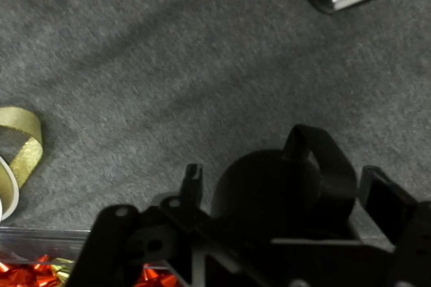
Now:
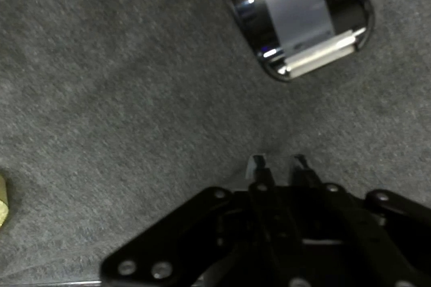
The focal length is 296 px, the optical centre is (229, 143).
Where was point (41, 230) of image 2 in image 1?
[71, 175]
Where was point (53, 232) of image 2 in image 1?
[80, 177]
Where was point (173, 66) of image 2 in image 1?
[207, 12]
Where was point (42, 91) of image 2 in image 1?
[78, 33]
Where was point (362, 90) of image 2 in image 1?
[402, 47]
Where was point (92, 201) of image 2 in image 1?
[119, 148]
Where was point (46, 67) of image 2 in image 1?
[85, 10]
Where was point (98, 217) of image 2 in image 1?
[121, 164]
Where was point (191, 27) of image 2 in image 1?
out of view
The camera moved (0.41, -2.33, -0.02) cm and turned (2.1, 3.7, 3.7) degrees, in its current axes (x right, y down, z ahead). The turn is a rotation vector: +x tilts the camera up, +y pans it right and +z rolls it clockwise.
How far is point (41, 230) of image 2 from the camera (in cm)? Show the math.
In image 1: (71, 175)
Lens distortion: small
Without the rotation = (71, 175) rotated by (-2.1, -3.7, -3.7) degrees = (47, 199)
Disparity in y = 199 − 230 = -31 px
Pixels from centre = 199 − 143 = 56 px
Depth = (focal length × move down − pixels from centre × move ahead) / disparity = (296 × (-2.33) − 56 × (-0.02)) / (-31) = (-689.68 − (-1.12)) / (-31) = -688.56 / (-31) = 22.2 cm
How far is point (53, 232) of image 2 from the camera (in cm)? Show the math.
In image 1: (80, 177)
Lens distortion: small
Without the rotation = (80, 177) rotated by (-2.1, -3.7, -3.7) degrees = (57, 200)
Disparity in y = 200 − 232 = -32 px
Pixels from centre = 200 − 143 = 57 px
Depth = (focal length × move down − pixels from centre × move ahead) / disparity = (296 × (-2.33) − 57 × (-0.02)) / (-32) = (-689.68 − (-1.14)) / (-32) = -688.54 / (-32) = 21.5 cm
